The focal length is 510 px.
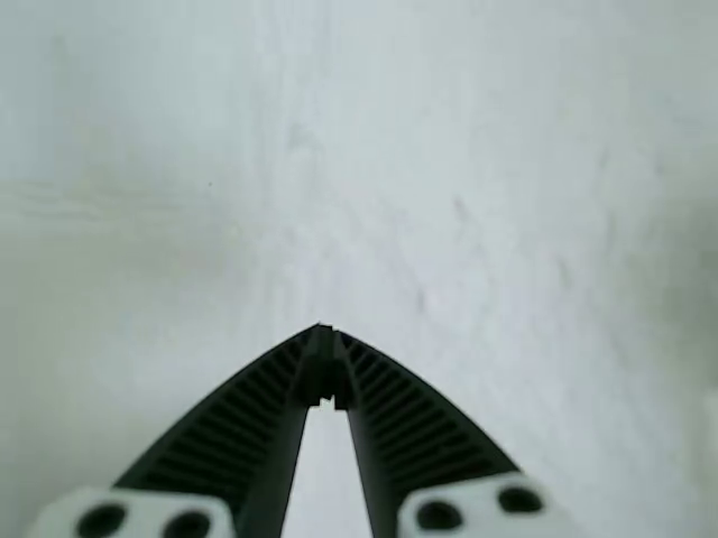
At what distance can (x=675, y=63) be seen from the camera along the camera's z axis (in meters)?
0.194

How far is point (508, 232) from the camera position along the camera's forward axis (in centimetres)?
19.7

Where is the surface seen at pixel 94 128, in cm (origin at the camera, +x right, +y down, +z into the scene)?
(-11.2, -5.9, 21.6)

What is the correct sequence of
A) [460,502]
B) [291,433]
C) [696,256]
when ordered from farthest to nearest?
[696,256]
[291,433]
[460,502]

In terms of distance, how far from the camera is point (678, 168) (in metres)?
0.192

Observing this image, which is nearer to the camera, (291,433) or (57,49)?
(291,433)

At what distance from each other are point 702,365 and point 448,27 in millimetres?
162

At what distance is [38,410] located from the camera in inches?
8.39

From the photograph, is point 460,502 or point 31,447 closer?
point 460,502

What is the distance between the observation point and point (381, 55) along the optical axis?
205 mm

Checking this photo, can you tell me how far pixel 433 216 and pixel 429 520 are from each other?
5.50 inches

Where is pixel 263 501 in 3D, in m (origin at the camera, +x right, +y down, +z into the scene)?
(-0.016, 0.038, 0.083)

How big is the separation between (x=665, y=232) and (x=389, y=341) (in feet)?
0.368

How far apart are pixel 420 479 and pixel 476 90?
16.2cm

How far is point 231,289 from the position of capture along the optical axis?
0.207 metres

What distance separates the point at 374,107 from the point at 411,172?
0.031 metres

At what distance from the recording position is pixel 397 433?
0.094 metres

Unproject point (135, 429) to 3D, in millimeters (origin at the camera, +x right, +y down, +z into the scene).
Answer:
(-92, 66, 209)

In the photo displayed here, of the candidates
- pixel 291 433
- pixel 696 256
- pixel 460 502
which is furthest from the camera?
pixel 696 256

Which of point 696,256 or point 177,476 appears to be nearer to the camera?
point 177,476

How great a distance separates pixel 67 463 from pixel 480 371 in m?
0.174

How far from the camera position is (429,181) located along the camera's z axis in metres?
0.201

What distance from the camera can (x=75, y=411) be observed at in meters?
0.212
